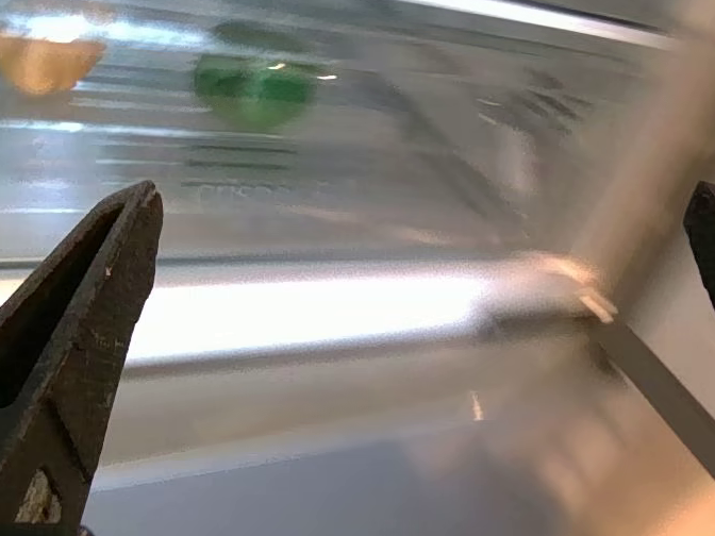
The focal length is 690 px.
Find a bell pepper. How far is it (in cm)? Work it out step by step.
Position in the image: (251, 89)
Edge pixels: (205, 54), (308, 104)
Size in the image = √((308 - 205)² + (104 - 54)²) = 114 px
True size ≈ 5.9 cm
Depth = focal length · true size / size in the image = 690 · 5.9 / 114 = 35.7 cm
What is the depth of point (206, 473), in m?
0.347
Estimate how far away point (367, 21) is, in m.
0.342
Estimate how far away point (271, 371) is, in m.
0.395
